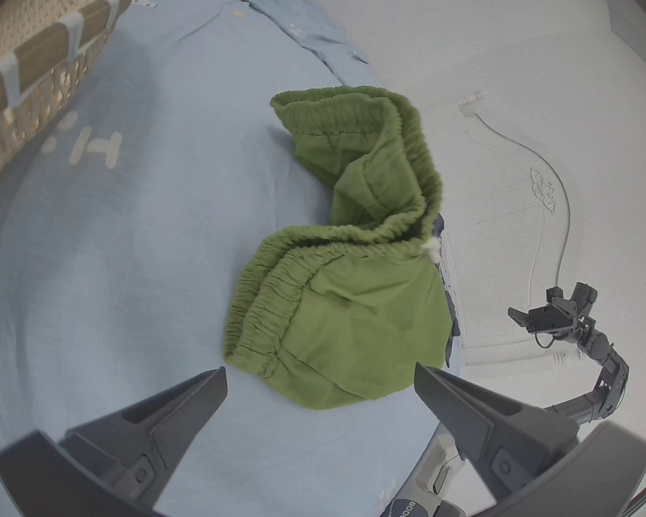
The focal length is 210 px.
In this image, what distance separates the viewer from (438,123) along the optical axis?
1005 millimetres

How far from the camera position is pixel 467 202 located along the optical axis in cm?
84.9

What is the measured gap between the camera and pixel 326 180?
0.740 feet

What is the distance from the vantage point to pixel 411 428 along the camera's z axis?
26.5cm

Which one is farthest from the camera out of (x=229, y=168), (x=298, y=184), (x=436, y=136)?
(x=436, y=136)

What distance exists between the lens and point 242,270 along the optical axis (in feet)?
0.422

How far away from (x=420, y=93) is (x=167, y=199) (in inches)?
70.18

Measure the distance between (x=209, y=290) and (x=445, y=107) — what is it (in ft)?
4.986

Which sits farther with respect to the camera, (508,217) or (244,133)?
(508,217)

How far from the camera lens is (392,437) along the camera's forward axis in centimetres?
21.3

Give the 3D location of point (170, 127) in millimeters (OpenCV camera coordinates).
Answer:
(-105, -92, 108)

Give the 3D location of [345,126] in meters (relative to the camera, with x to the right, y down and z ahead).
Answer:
(0.018, -0.109, 0.154)

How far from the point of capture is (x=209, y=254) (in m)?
0.115

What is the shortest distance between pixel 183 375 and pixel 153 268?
58 millimetres

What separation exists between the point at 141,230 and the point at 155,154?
5.2 cm

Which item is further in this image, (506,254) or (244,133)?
(506,254)

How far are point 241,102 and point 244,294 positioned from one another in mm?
183

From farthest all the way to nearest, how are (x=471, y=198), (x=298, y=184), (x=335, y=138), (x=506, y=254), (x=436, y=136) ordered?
(x=436, y=136), (x=471, y=198), (x=506, y=254), (x=298, y=184), (x=335, y=138)

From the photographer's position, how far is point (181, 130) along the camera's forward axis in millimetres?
114

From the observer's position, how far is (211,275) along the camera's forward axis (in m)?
0.112

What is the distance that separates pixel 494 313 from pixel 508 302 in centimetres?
7.5

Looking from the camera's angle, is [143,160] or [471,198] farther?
[471,198]

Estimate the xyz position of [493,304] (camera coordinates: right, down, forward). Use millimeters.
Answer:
(717, 185, 705)
